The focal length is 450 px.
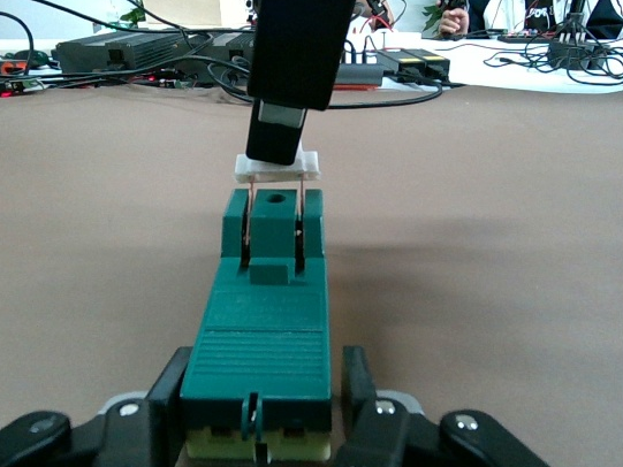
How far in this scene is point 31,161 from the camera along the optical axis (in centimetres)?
37.0

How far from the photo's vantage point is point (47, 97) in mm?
575

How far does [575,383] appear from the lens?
0.546 feet

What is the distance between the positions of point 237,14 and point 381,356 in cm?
105.5

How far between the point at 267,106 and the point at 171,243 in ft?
0.37

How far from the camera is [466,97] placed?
1.834ft

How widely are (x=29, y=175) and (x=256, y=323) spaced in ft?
0.95

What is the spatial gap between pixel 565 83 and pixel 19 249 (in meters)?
0.71

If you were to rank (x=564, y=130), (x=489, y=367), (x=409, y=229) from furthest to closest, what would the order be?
(x=564, y=130)
(x=409, y=229)
(x=489, y=367)

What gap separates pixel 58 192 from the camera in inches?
12.46

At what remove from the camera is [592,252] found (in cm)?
24.5

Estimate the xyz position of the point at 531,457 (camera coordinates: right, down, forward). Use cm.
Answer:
(4.7, 4.8, 9.7)

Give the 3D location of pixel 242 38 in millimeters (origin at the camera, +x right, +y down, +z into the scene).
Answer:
(-105, -295, 665)

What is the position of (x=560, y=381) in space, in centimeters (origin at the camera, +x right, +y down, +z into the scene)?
(9.3, 5.5, 16.7)

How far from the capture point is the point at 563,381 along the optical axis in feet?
0.55

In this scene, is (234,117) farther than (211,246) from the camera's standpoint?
Yes

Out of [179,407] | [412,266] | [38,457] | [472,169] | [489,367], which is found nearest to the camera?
[38,457]

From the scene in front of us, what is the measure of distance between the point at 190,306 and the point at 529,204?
0.742 ft

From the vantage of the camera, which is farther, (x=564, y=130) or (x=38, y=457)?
(x=564, y=130)

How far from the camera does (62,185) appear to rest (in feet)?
1.07

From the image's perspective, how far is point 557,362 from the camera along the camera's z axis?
175mm

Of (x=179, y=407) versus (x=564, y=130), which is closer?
(x=179, y=407)

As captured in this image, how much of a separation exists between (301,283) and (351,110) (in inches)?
14.77
